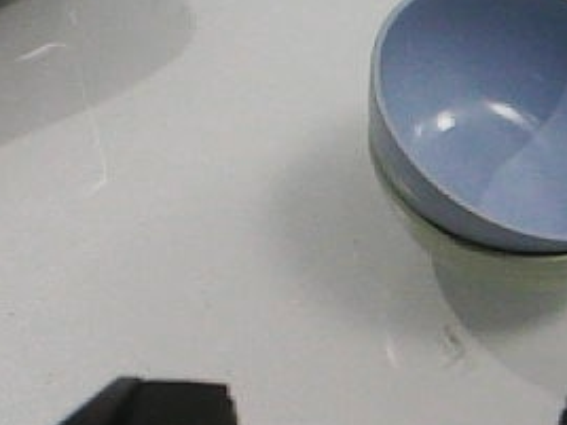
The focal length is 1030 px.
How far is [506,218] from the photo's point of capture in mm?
437

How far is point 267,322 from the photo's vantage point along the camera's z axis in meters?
0.443

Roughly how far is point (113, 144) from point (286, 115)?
85 mm

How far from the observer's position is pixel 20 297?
1.533 feet

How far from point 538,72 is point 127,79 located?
0.699ft

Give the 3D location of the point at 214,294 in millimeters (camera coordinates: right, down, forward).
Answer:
(-29, 36, 456)

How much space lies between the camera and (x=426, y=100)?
1.482 ft

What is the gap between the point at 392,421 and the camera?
1.336 ft

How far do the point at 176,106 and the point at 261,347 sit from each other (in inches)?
5.98

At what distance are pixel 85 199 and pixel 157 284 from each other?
2.52 inches

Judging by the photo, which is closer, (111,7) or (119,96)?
(119,96)

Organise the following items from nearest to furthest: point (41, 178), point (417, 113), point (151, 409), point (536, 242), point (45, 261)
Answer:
point (151, 409), point (536, 242), point (417, 113), point (45, 261), point (41, 178)

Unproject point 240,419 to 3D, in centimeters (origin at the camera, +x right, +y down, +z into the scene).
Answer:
(-1.7, 8.2, 41.6)

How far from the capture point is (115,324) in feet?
1.485

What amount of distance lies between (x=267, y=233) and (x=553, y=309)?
0.133 m

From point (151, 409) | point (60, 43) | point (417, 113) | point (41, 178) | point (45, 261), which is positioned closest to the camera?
point (151, 409)

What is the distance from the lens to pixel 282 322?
44.2 cm

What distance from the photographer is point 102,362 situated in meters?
0.441

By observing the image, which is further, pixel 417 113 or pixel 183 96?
pixel 183 96

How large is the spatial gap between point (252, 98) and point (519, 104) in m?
0.139

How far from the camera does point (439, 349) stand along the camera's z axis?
42.5 cm

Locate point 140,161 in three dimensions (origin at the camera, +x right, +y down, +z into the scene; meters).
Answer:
(-0.068, -0.024, 0.510)

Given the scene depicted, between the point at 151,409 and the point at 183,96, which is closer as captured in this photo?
the point at 151,409
